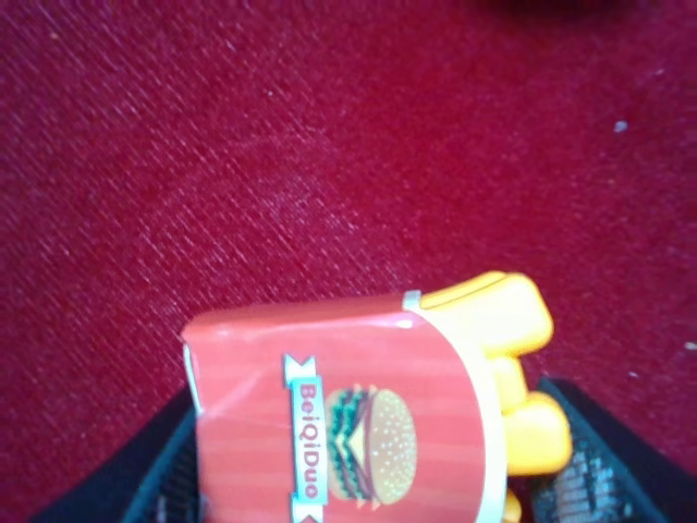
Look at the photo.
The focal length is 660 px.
Estimate depth: the toy french fries at (359,414). Report lengths in metres. 0.091 meters
What's the camera's distance to the spot at (325,26) (metres)? 0.160 meters
Determine the distance from the toy french fries at (359,414) to the spot at (493,196). Report lengths in metres. 0.085 meters
